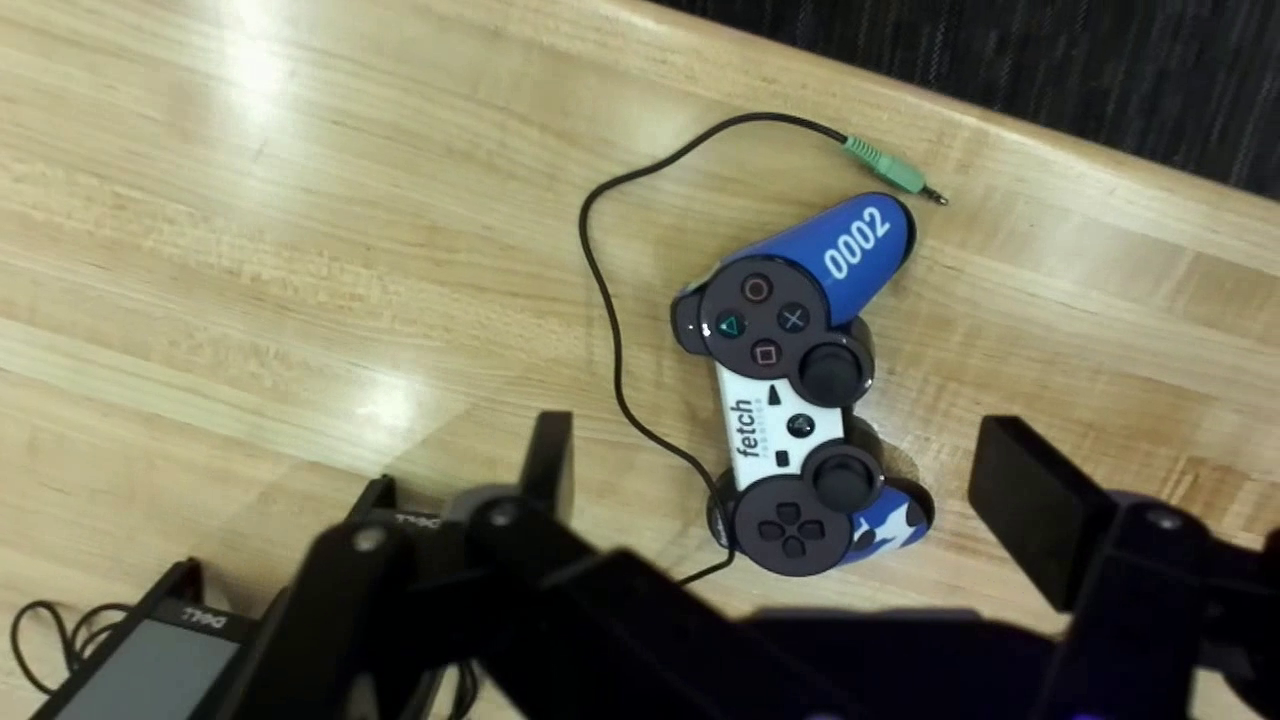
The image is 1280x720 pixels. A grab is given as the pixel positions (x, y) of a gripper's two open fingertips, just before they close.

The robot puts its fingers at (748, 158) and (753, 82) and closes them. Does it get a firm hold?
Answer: Yes

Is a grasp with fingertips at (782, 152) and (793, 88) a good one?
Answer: Yes

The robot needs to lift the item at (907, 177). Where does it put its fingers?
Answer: [[787, 160], [796, 84]]

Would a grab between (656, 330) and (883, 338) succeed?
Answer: Yes

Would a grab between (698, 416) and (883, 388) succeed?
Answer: Yes

